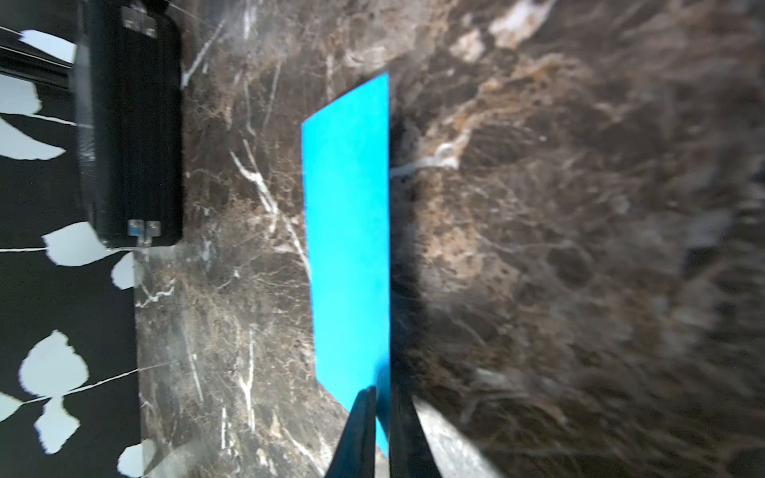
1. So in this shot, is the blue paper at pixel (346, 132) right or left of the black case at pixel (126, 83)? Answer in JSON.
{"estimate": "right"}
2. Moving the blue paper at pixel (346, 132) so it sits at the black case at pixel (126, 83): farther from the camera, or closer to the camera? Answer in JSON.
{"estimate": "farther"}
